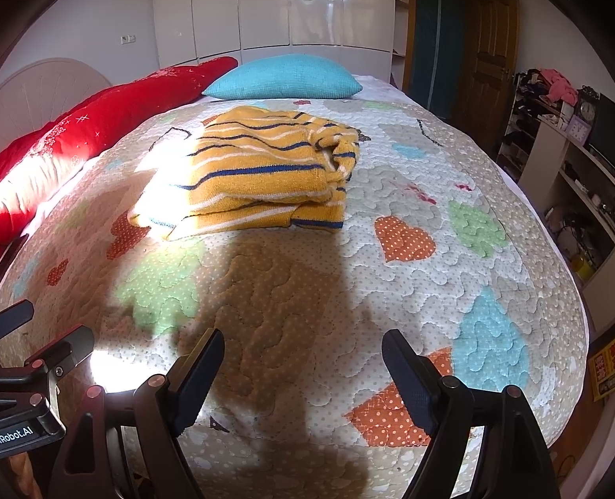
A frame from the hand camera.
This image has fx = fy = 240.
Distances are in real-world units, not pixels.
Prompt: The spot at pixel (313, 262) from the spot at pixel (244, 356), distance?
Response: 8.6 cm

Prompt: Report the depth value at the spot at pixel (439, 109).
Response: 248.2 cm

Prompt: I'm trying to figure out if the spot at pixel (438, 346) or the spot at pixel (124, 291) is closer to the camera. Which?
Response: the spot at pixel (438, 346)

Prompt: Quick sanity check: the spot at pixel (244, 356) more than 6 cm out from the camera?
Response: yes

